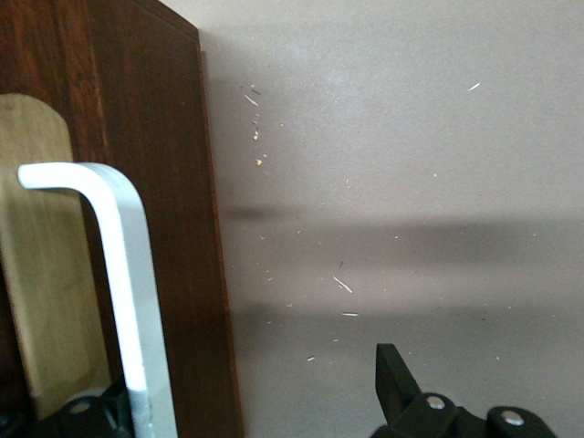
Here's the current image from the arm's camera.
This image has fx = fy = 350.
What's the 3D distance the spot at (159,102) to the white loop handle at (119,274)? Measure in centimeters. Leave out the unit.

10.2

Camera-to-spot at (519,399) range? Measure in centimeters. Leave out the unit.

22.6

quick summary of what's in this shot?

Close view of a bent white bar handle by a dark brown wooden panel and a pale wood piece, with black gripper parts at the bottom edge and a grey surface with scattered bits behind.

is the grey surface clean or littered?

It's littered with small pale specks and slivers.

Estimate the camera's range to the white loop handle at (119,274). Measure in centimeters. Leave out the unit.

10.9

Tell me if the spot at (26,115) is farther away than the spot at (159,102).

no

